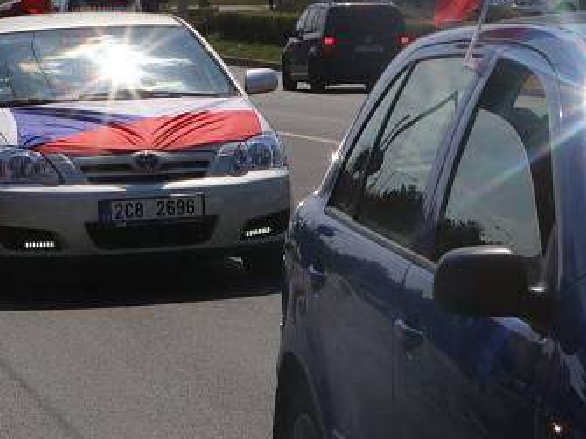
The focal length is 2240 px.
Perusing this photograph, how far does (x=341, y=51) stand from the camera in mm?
38211

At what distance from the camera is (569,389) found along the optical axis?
3790mm

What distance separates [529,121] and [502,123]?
0.49 feet

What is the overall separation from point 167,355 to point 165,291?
7.59 feet

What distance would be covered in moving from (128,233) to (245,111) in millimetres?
1186

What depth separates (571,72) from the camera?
448cm

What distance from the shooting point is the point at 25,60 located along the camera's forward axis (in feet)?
44.4

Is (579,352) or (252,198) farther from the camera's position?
(252,198)

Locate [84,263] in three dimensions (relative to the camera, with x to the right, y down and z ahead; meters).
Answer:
(-1.13, 0.24, 12.17)

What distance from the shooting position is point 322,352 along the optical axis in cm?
556

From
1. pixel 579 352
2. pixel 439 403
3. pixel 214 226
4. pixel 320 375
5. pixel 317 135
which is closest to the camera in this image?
pixel 579 352

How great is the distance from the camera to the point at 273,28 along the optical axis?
171ft

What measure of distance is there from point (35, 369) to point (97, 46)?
416 cm

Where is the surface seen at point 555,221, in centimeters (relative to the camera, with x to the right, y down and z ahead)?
(49, 0, 418)

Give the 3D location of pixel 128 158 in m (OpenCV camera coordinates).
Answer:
(-0.89, -0.33, 12.11)

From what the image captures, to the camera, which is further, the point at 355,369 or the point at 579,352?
the point at 355,369

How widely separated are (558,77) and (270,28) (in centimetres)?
4800

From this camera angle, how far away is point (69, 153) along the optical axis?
1217 centimetres

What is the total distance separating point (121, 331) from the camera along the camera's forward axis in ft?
36.2

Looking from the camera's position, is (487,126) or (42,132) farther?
(42,132)

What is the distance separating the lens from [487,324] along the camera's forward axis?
4274 millimetres

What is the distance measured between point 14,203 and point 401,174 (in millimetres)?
7006

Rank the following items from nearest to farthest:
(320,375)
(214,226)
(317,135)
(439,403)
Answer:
(439,403) → (320,375) → (214,226) → (317,135)
